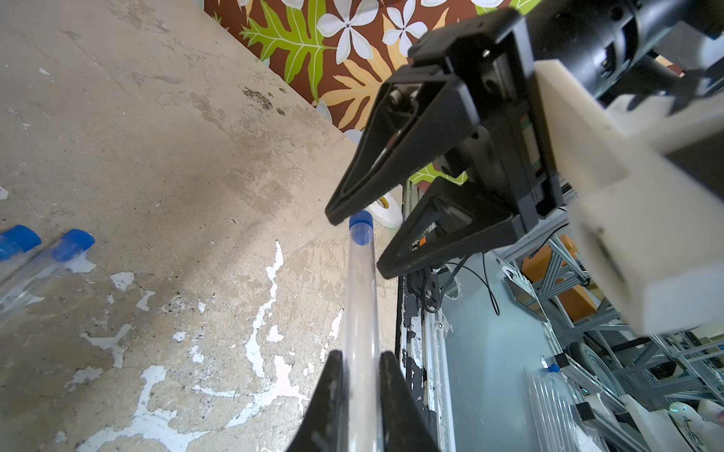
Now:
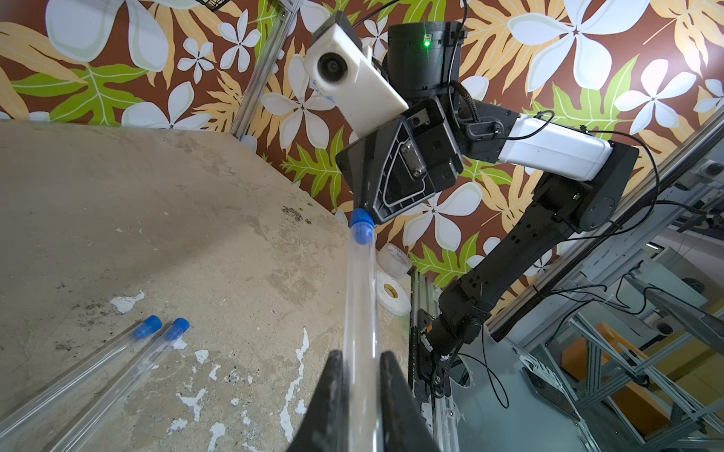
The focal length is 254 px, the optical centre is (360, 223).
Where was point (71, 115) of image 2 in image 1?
out of view
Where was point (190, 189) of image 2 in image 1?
[90, 41]
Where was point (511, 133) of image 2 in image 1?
moved
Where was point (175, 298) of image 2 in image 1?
[71, 201]
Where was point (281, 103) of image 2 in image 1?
out of view
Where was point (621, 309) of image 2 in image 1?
hidden
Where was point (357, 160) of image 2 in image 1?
moved
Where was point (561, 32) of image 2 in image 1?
out of view
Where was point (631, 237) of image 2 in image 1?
hidden
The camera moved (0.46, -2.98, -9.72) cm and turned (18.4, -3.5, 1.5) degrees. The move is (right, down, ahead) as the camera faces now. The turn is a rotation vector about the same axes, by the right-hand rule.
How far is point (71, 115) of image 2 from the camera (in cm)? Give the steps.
In image 1: out of view, so can't triangulate
Depth by eye: about 44.8 cm
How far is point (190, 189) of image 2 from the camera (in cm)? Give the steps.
In image 1: (90, 41)
Lens distortion: small, but non-square pixels can throw off triangulation
Depth by eye: about 47.9 cm
